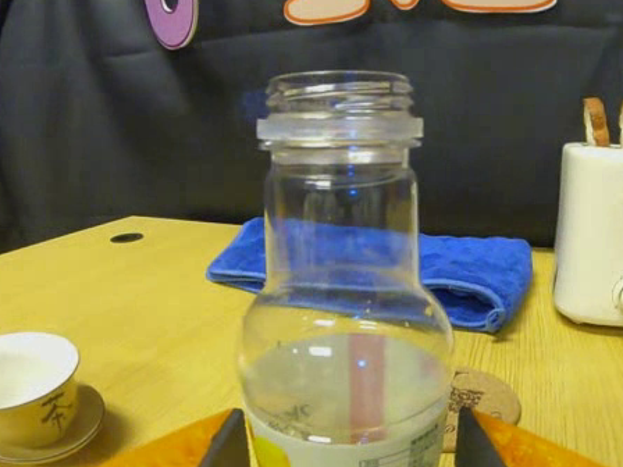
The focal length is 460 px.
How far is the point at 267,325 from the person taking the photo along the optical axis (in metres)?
0.104

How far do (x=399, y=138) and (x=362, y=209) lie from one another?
0.020 meters

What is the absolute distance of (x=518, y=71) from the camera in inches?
18.94

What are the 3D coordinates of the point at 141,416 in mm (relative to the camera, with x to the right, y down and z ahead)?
(-111, 131, 247)

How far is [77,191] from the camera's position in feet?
2.971

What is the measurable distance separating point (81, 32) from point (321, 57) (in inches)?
23.22

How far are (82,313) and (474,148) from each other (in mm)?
517

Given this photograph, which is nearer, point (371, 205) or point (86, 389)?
point (371, 205)

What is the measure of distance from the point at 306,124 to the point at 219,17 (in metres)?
0.676

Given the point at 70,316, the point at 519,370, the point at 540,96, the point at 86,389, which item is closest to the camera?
the point at 86,389

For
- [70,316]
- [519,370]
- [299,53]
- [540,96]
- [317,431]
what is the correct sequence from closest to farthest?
[317,431] < [519,370] < [70,316] < [540,96] < [299,53]

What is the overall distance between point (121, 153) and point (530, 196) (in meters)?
0.739

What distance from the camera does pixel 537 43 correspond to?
0.457 m

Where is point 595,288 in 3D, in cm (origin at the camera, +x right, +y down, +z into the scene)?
(22.8, 5.2, 30.3)

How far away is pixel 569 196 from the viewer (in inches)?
12.53

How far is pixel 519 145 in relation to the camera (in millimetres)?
510

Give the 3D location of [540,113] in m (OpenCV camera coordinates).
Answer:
(0.284, -0.173, 0.485)

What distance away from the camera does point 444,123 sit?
544mm

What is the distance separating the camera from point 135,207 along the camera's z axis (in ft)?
2.769

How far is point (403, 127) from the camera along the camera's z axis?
95mm

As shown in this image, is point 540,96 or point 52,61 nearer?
point 540,96

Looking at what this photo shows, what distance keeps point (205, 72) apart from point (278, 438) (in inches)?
27.68

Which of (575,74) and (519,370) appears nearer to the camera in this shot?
(519,370)
